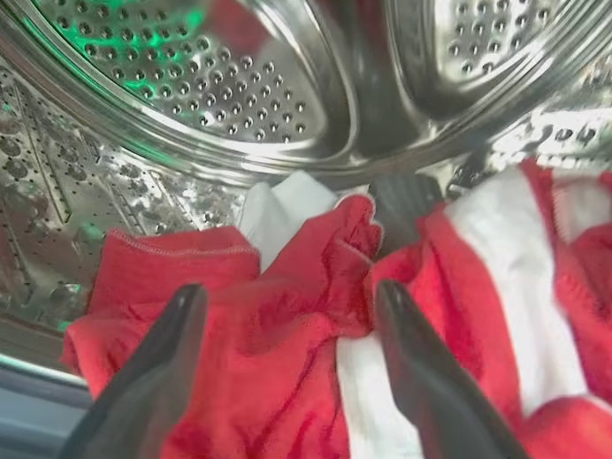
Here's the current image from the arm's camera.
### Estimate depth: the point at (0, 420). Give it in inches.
Maybe 5.2 inches.

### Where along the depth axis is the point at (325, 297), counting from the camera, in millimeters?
151 millimeters from the camera.

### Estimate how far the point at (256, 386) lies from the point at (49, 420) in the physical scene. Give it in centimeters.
8.3 centimeters

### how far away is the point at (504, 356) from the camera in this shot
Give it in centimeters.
The camera is 11.4 centimeters from the point at (504, 356).

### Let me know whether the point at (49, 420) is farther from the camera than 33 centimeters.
No

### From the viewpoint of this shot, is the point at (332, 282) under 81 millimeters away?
No

